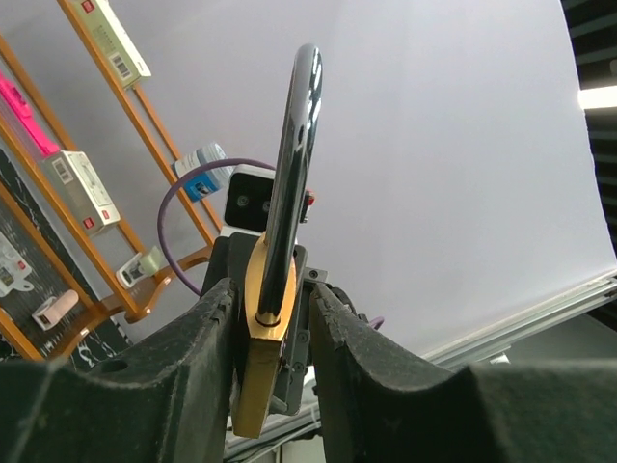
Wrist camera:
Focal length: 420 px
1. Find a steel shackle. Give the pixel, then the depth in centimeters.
294,165, 9.8 centimeters
